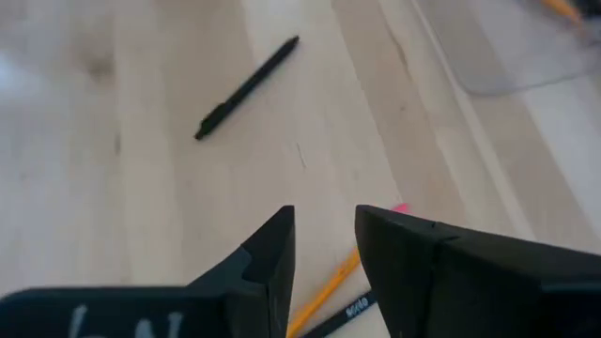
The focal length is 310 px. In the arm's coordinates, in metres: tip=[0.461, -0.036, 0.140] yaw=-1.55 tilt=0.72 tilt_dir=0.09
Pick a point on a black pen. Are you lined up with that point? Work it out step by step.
Black pen: at (343, 314)
Going straight down, the gripper lands at: (323, 253)
Gap right in the picture ≈ 0.014 m
Gap up in the picture ≈ -0.045 m
Picture right, in the arm's axes = (cos(yaw), sin(yaw)) = (cos(-1.55), sin(-1.55)) = (0.021, -1.000)
Picture up, in the arm's axes = (-sin(yaw), cos(yaw)) = (1.000, 0.021)
Move = gap right * picture right + gap up * picture up = 0.014 * (0.021, -1.000) + (-0.045) * (1.000, 0.021) = (-0.045, -0.015) m
Goal = tip + move = (0.461, -0.036) + (-0.045, -0.015) = (0.416, -0.051) m
Length of the move = sqrt((-0.045)^2 + (-0.015)^2) = 0.047 m
Lined up (within 0.02 m)? 0.047 >= 0.02, so no
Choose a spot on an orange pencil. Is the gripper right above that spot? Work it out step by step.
Orange pencil: at (329, 285)
Going straight down, the gripper lands at: (323, 253)
Gap right in the picture ≈ 0.004 m
Gap up in the picture ≈ -0.025 m
Picture right, in the arm's axes = (cos(yaw), sin(yaw)) = (cos(-1.55), sin(-1.55)) = (0.021, -1.000)
Picture up, in the arm's axes = (-sin(yaw), cos(yaw)) = (1.000, 0.021)
Move = gap right * picture right + gap up * picture up = 0.004 * (0.021, -1.000) + (-0.025) * (1.000, 0.021) = (-0.025, -0.005) m
Goal = tip + move = (0.461, -0.036) + (-0.025, -0.005) = (0.436, -0.041) m
Length of the move = sqrt((-0.025)^2 + (-0.005)^2) = 0.025 m
Lined up (within 0.02 m)? 0.025 >= 0.02, so no
